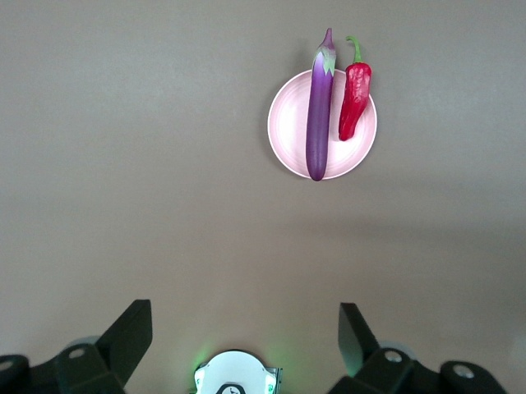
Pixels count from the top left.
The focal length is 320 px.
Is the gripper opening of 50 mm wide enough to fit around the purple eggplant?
yes
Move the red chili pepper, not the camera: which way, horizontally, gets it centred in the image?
left
